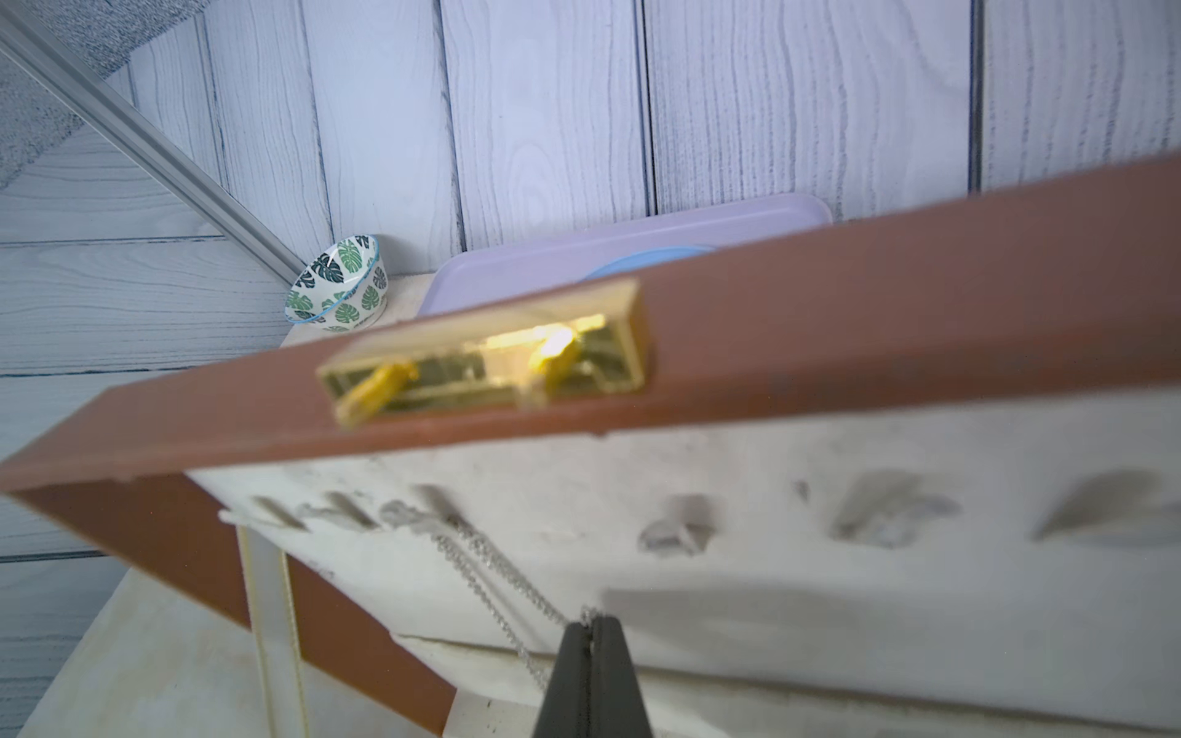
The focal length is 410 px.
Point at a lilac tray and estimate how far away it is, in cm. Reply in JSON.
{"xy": [486, 275], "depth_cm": 42.7}
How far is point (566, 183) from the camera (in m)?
0.378
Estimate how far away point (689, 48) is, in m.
0.285
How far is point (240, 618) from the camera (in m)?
0.122
